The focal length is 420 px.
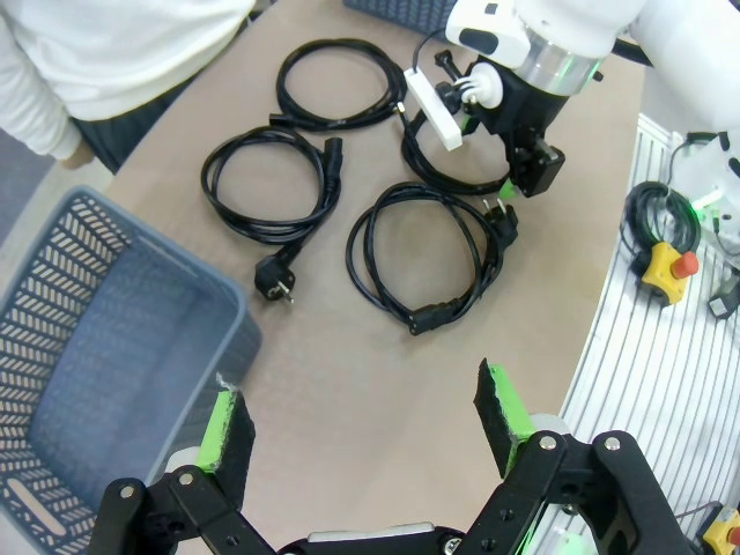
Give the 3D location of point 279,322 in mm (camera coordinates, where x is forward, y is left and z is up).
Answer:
(419, 95, -39)

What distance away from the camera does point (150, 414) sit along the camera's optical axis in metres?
0.379

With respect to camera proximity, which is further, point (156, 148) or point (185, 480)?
point (156, 148)

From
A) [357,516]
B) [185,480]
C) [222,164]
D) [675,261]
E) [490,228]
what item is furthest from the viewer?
[675,261]

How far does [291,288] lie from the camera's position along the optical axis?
1.354 feet

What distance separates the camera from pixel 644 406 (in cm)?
55.7

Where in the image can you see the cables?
(428, 253)

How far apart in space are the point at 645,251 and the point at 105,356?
0.811 meters

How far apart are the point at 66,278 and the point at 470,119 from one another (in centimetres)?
46.7

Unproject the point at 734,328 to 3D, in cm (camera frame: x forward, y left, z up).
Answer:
(60.1, -71.5, -8.9)

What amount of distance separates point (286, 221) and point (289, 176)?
0.074m

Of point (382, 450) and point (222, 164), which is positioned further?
point (222, 164)

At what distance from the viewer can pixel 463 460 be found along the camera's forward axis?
39.0cm

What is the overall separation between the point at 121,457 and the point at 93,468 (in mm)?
45

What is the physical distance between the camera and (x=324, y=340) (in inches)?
16.38

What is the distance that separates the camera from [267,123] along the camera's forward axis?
1.596 ft

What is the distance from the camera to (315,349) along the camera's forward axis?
413 mm

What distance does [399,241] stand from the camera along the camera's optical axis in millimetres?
451
